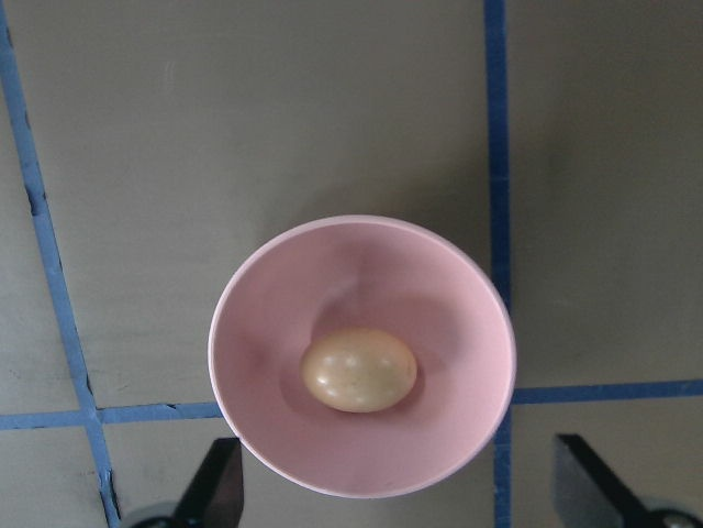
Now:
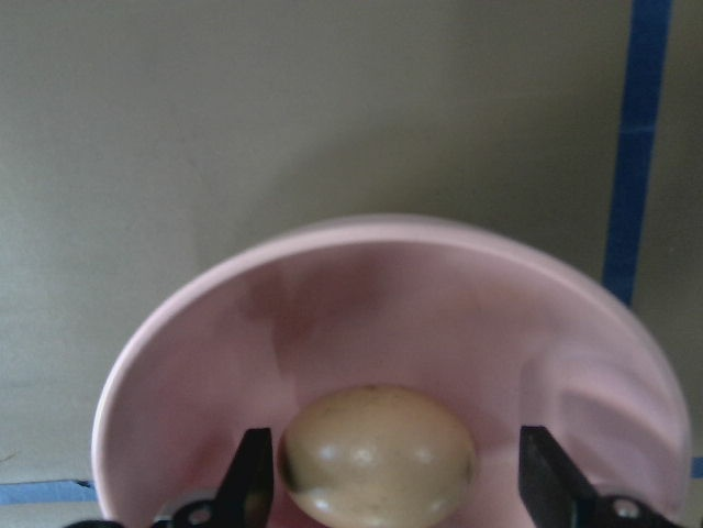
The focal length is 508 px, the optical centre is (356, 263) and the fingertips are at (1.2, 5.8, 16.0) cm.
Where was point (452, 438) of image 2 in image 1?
[402, 354]
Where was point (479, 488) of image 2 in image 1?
[425, 397]
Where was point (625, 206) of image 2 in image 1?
[498, 221]
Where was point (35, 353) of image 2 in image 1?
[153, 313]
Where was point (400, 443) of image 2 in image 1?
[371, 355]
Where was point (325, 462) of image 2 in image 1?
[327, 365]
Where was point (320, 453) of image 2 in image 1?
[324, 360]
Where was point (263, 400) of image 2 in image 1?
[291, 338]
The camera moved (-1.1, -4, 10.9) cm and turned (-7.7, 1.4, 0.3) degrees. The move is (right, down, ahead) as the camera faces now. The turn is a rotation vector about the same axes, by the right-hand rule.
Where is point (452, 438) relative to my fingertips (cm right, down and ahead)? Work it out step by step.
Match in image 1: (402, 354)
Lens distortion: small
With the camera's turn undone = (402, 354) rotated by (7.7, -1.4, -0.3) degrees = (389, 284)
Parallax in y = 284 − 438 = -154 px
Pixels from centre = 284 − 263 = 21 px
Depth = (focal length × move down − pixels from centre × move ahead) / parallax = (508 × (-4) − 21 × 10.9) / (-154) = (-2032 − 228.9) / (-154) = -2260.9 / (-154) = 14.7 cm
Right of the camera = (x − centre x) × depth / focal length = (452 − 356) × 14.7 / 508 = 2.8 cm
Down from the camera = (y − centre y) × depth / focal length = (438 − 263) × 14.7 / 508 = 5.1 cm
From the fingertips = (right, down, depth) − fingertips = (2.8, 5.1, 14.7) − (1.2, 5.8, 16.0) = (1.6, -0.7, -1.3) cm
Is that point where the fingertips would close? yes
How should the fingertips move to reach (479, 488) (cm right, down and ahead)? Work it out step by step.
Match in image 1: (425, 397)
Lens distortion: small
With the camera's turn undone = (425, 397) rotated by (7.7, -1.4, -0.3) degrees = (411, 325)
Parallax in y = 325 − 488 = -163 px
Pixels from centre = 325 − 263 = 62 px
Depth = (focal length × move down − pixels from centre × move ahead) / parallax = (508 × (-4) − 62 × 10.9) / (-163) = (-2032 − 675.8) / (-163) = -2707.8 / (-163) = 16.6 cm
Right of the camera = (x − centre x) × depth / focal length = (479 − 356) × 16.6 / 508 = 4.0 cm
Down from the camera = (y − centre y) × depth / focal length = (488 − 263) × 16.6 / 508 = 7.4 cm
From the fingertips = (right, down, depth) − fingertips = (4.0, 7.4, 16.6) − (1.2, 5.8, 16.0) = (2.8, 1.6, 0.6) cm
Is that point where the fingertips would close? maybe
